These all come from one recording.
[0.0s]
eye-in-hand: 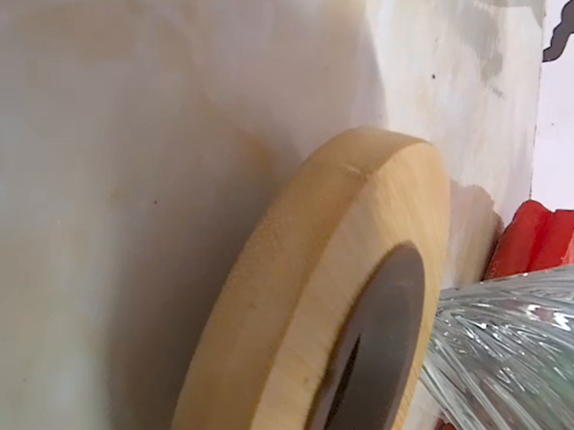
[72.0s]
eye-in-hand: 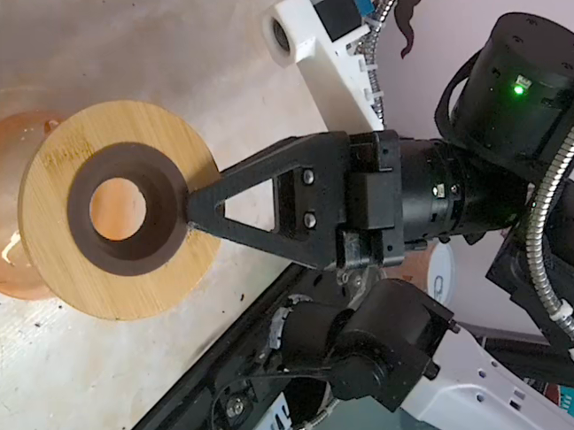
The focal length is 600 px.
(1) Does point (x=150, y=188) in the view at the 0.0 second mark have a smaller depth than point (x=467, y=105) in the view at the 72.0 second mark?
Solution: Yes.
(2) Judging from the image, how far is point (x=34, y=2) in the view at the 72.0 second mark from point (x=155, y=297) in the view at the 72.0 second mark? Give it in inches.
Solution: 7.5
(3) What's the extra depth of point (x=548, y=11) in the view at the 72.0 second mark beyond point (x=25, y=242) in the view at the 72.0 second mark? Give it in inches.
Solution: 13.6
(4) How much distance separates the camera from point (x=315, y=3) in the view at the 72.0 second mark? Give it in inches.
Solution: 12.1
